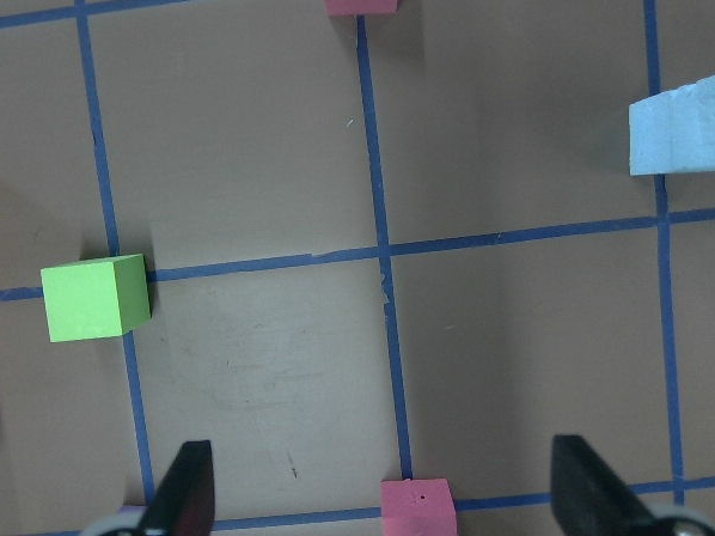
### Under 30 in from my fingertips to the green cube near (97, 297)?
Yes

